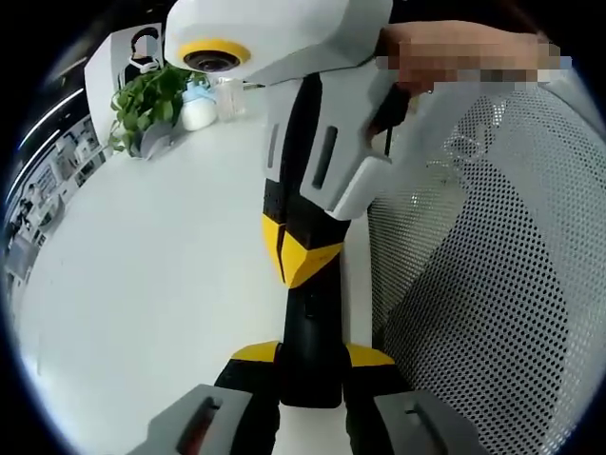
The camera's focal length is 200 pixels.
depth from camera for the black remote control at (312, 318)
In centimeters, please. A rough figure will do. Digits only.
11
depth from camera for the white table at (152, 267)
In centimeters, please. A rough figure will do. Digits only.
18
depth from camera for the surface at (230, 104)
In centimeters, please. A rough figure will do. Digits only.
44
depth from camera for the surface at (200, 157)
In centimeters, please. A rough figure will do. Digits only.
33
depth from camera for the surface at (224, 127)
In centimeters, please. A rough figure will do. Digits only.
44
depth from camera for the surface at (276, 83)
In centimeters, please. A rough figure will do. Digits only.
9
